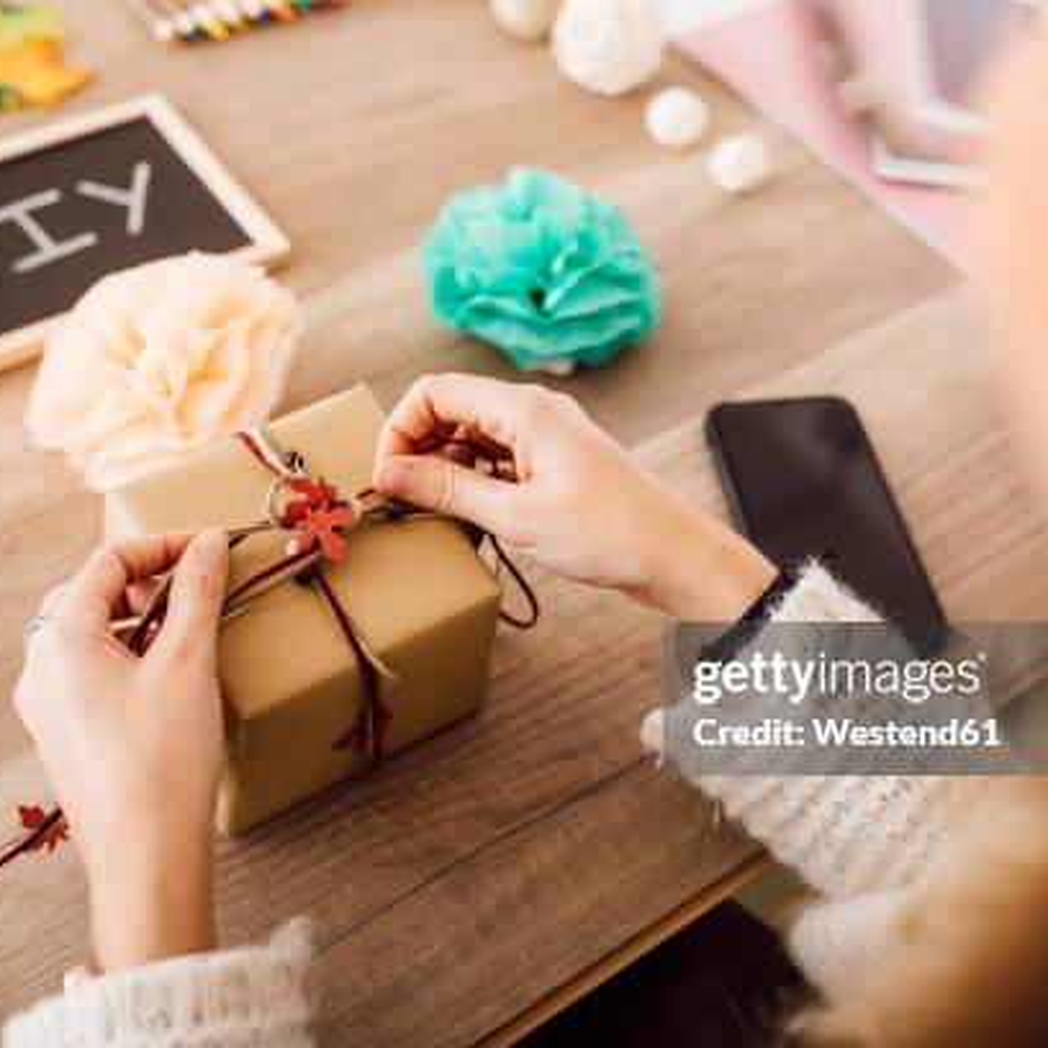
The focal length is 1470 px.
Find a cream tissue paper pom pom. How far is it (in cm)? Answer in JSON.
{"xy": [163, 366], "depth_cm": 61.0}
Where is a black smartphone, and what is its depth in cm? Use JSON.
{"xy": [820, 499], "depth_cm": 67.3}
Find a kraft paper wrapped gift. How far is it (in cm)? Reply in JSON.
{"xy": [296, 622], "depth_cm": 51.5}
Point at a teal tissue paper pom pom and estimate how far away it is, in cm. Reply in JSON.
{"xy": [540, 270], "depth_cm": 68.1}
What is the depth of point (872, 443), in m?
0.70
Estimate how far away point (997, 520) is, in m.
0.68
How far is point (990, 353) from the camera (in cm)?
74.4
